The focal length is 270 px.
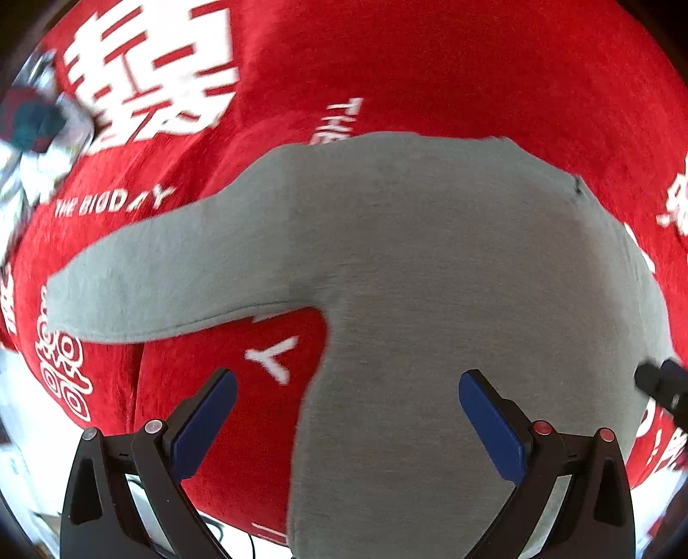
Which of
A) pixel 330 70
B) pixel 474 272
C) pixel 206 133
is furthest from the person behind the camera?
pixel 206 133

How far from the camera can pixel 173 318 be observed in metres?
0.17

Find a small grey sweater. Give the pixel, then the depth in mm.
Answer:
[430,280], 167 mm

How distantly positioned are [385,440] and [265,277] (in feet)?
0.42

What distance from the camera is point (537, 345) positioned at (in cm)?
15.6

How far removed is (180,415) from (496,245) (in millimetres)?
215

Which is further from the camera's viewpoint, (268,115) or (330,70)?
(268,115)

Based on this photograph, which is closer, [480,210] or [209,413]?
[209,413]

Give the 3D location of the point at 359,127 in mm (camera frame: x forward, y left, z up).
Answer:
(224, -13, 163)

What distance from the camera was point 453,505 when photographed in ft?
0.41

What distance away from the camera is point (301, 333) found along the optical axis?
0.17 meters

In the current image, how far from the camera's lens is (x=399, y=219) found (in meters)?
0.18

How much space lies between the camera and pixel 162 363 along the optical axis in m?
0.18

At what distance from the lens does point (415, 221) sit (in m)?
0.18

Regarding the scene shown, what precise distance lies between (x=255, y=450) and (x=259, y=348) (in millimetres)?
74

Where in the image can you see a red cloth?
(430, 65)

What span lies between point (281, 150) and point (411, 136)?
0.379ft

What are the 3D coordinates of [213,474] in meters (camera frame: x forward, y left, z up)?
(0.150, 0.102, -0.139)

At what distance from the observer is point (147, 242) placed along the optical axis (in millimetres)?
190
